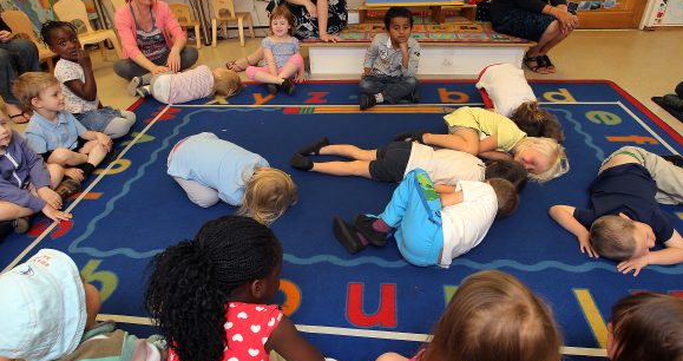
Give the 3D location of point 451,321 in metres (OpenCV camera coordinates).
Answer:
(0.22, 0.29, 0.86)

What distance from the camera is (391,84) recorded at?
10.2ft

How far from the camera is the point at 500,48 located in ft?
11.3

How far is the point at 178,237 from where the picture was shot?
1.89 m

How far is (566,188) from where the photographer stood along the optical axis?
2.13m

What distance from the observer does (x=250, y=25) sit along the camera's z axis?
5.01 m

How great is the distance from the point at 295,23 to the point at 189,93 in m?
1.12

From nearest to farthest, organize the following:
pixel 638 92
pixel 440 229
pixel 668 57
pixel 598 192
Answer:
1. pixel 440 229
2. pixel 598 192
3. pixel 638 92
4. pixel 668 57

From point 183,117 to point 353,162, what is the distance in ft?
4.81

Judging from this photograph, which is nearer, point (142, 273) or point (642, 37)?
point (142, 273)

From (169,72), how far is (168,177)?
1.42 m

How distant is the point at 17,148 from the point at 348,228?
1.63 meters

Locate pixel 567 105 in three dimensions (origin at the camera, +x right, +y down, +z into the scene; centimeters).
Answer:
(160, -53, 297)

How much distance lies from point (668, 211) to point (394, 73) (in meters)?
1.90

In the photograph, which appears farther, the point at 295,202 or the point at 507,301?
the point at 295,202

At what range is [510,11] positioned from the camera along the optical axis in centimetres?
355

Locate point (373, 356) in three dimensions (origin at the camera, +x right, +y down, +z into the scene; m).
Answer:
(0.10, 0.58, 1.37)

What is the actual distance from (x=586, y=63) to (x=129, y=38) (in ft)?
13.0

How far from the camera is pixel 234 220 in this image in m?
1.01

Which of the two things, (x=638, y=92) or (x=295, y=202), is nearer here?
(x=295, y=202)

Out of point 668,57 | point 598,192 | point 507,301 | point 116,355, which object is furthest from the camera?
point 668,57

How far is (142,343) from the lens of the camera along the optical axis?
1.06m

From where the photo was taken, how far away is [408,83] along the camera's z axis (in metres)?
3.09
